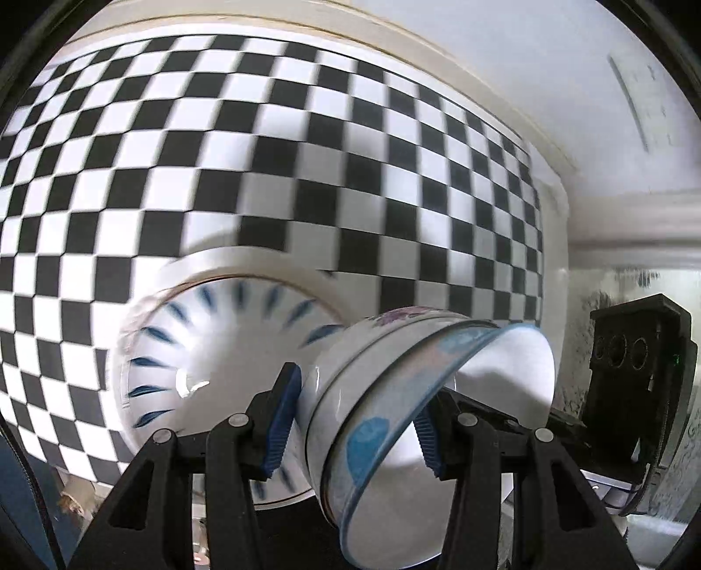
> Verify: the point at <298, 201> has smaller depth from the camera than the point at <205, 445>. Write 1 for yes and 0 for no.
0
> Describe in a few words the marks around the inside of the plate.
Blue petal-like strokes
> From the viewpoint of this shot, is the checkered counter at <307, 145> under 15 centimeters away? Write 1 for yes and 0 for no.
0
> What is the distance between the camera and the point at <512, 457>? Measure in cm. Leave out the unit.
6.1
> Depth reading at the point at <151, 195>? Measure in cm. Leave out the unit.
16.2
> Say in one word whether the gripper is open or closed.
Open
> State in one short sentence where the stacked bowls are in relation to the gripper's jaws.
The stacked bowls are between the gripper's jaws.
